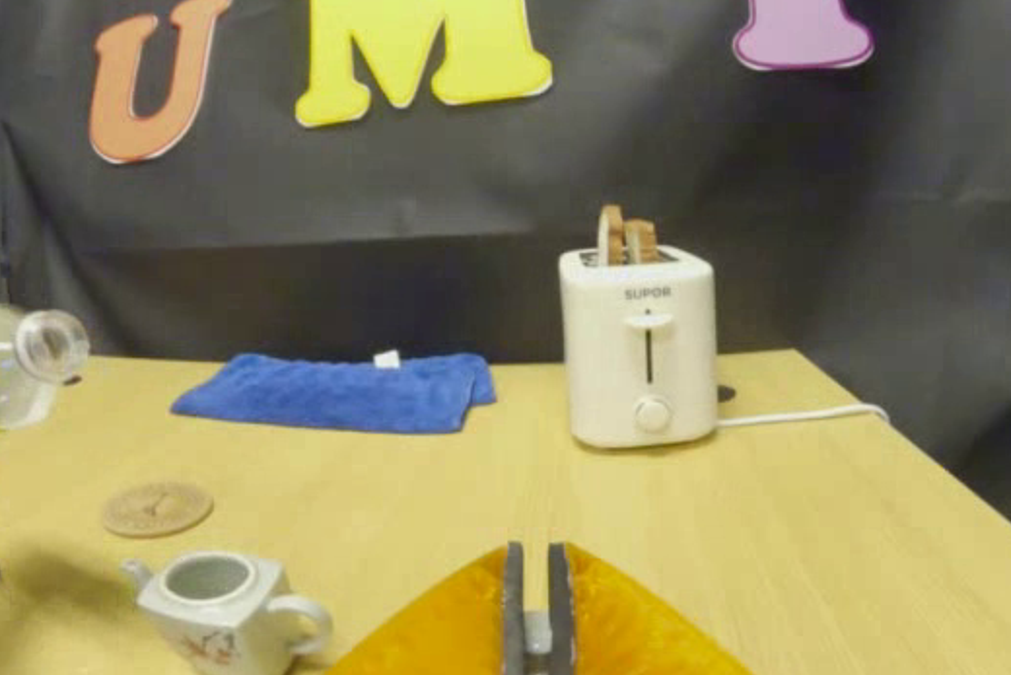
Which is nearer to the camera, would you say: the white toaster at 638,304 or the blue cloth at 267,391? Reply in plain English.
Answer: The white toaster is in front.
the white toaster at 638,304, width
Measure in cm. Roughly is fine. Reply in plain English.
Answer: I'd estimate 12cm.
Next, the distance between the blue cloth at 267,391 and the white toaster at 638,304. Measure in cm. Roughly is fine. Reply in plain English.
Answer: Just about 43cm.
